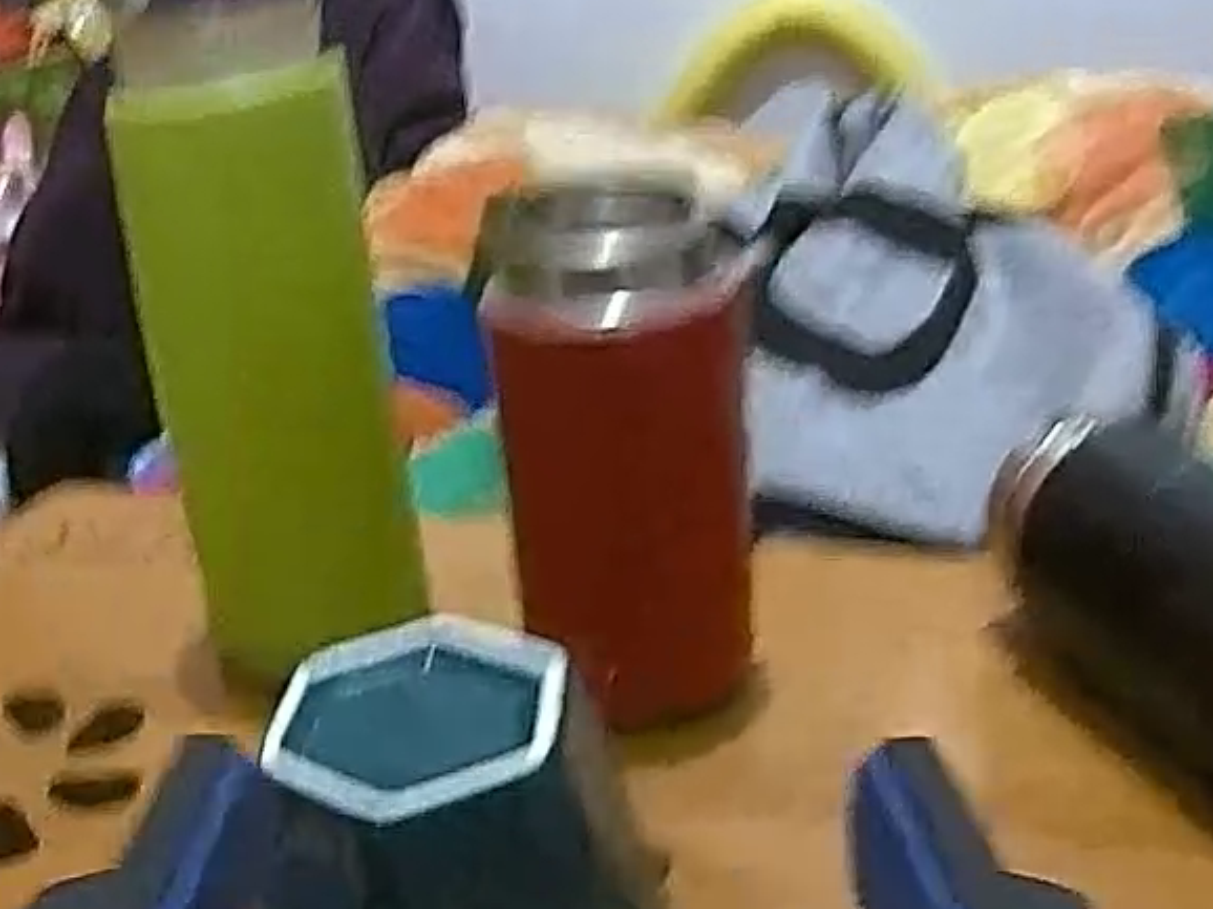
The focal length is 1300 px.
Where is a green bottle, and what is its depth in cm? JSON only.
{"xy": [229, 112], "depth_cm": 28.8}
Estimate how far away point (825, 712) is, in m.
0.316
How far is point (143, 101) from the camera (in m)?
0.292
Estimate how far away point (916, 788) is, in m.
0.104
